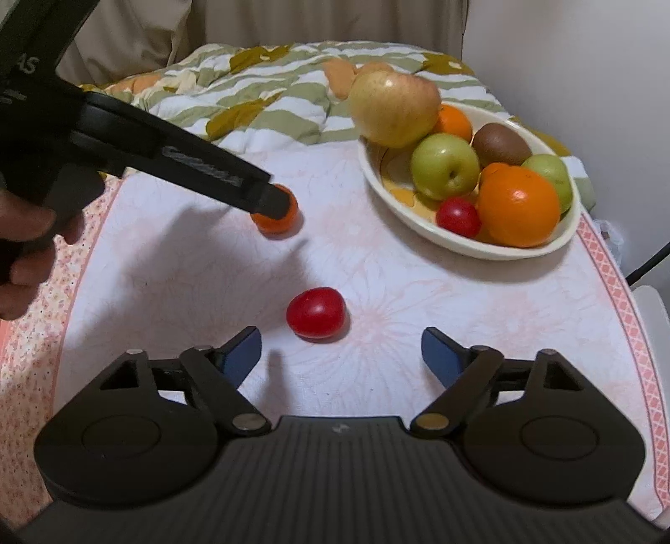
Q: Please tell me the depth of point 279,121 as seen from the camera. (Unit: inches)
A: 22.8
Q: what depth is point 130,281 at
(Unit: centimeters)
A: 21.1
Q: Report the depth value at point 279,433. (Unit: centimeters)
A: 5.4
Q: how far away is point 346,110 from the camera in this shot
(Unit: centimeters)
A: 71.0
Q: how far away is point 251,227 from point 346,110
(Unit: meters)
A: 0.585
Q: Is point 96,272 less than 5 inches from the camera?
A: No
